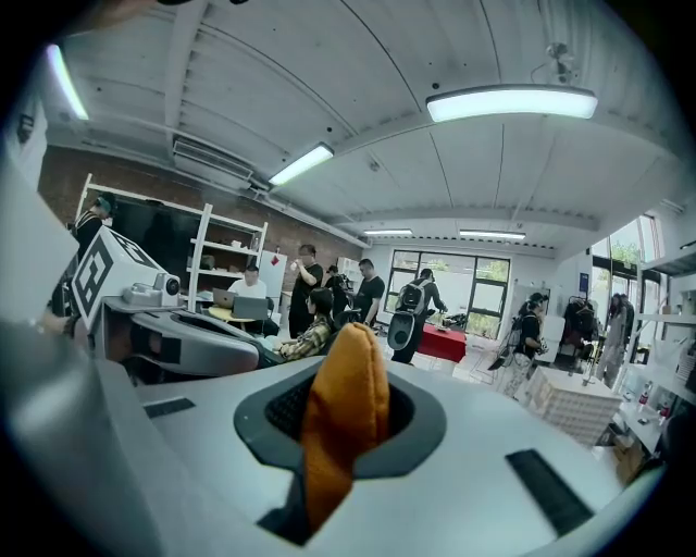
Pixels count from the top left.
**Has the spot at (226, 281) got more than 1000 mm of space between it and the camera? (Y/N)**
Y

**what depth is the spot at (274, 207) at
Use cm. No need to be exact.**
about 301 cm

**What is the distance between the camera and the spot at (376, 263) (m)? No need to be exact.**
about 5.15 m

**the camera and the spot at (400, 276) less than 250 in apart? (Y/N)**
Y

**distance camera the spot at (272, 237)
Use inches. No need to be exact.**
about 131 in

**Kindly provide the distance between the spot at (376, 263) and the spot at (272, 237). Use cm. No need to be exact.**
about 317 cm

